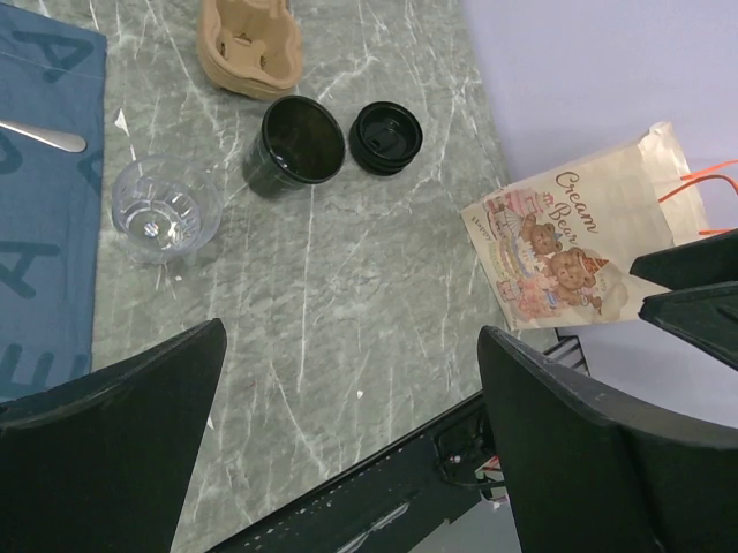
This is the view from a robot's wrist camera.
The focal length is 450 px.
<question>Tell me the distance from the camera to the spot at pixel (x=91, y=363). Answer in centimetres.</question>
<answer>39.0</answer>
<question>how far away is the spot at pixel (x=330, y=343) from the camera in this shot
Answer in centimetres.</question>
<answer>53.1</answer>
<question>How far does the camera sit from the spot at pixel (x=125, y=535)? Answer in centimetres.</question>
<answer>9.0</answer>
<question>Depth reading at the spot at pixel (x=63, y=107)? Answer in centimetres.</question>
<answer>40.9</answer>
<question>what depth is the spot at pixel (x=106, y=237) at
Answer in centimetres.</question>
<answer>41.5</answer>
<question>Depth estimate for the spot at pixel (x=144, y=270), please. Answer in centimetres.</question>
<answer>42.9</answer>
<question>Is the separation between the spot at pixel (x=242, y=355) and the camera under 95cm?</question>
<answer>Yes</answer>
